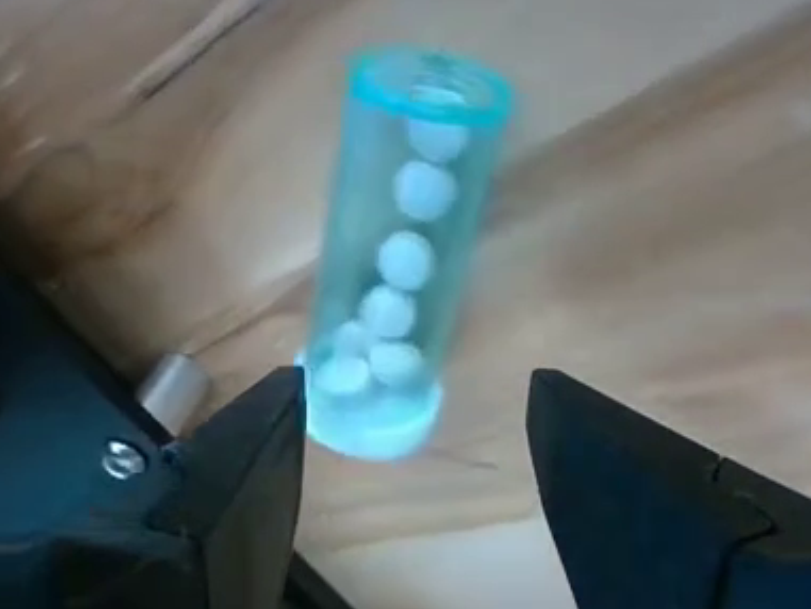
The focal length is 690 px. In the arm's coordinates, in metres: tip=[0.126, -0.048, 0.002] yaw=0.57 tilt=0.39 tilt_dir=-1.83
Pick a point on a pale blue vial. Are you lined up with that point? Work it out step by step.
Pale blue vial: at (399, 254)
Going straight down, the gripper lands at: (454, 327)
Gap right in the image ≈ -0.011 m
Gap up in the image ≈ 0.015 m
Image right, in the arm's axes = (cos(yaw), sin(yaw)) = (cos(0.57), sin(0.57)) = (0.842, 0.540)
Image up, in the arm's axes = (-sin(yaw), cos(yaw)) = (-0.540, 0.842)
Move = gap right × image right + gap up × image up = -0.011 × (0.842, 0.540) + 0.015 × (-0.540, 0.842) = (-0.017, 0.007) m
New position = tip + move = (0.126, -0.048) + (-0.017, 0.007) = (0.109, -0.041) m
Distance to move = √((-0.017)² + 0.007²) = 0.018 m
Lined up (within 0.02 m)? 0.018 < 0.02, so yes
